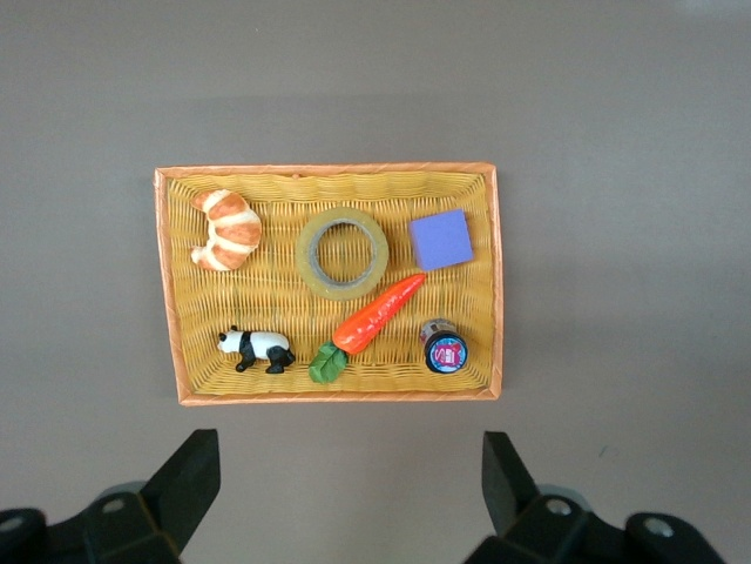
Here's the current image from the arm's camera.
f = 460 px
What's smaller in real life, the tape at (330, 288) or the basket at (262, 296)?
tape
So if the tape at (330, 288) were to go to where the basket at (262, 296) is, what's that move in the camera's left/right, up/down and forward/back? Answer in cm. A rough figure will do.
left 9, down 1 and forward 5
